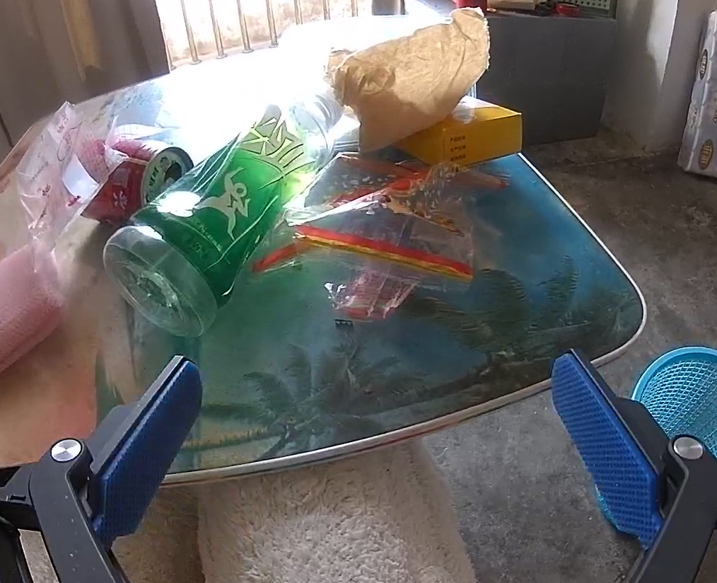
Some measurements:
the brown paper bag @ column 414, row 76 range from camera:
19.9 cm.
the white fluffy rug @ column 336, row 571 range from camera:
17.0 cm.
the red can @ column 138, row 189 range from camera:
24.7 cm.
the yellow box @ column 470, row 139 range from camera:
24.4 cm.
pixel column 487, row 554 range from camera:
56.4 cm.
